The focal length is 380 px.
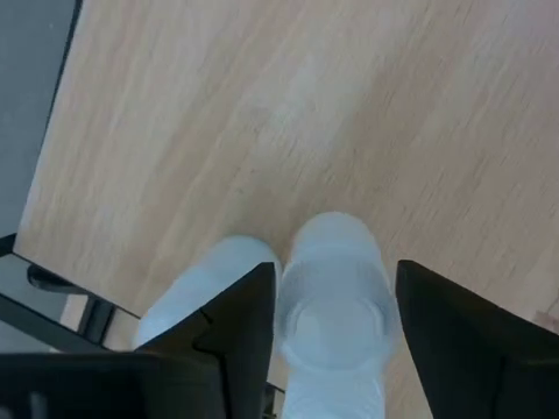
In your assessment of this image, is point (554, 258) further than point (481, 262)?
Yes

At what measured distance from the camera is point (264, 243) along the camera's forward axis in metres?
0.151

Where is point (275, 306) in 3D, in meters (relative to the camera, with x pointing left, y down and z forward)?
(0.001, 0.025, 0.098)

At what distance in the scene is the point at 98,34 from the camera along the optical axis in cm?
14.3

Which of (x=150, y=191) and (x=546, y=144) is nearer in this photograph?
(x=546, y=144)

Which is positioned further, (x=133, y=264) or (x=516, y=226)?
(x=133, y=264)

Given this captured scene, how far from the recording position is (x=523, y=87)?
123mm

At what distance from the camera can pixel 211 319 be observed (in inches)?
2.79

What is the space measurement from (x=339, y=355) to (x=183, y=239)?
87 mm

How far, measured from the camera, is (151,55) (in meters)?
0.142

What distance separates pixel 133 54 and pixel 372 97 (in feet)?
0.293

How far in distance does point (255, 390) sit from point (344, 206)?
8.0cm

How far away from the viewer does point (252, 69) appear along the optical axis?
138 mm

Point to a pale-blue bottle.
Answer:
(330, 296)

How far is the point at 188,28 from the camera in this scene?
0.453 ft

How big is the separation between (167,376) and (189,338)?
0.91 inches

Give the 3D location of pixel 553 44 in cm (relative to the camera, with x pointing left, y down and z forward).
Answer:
(-9.1, -5.4, 11.9)

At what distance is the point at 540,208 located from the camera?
0.431 ft
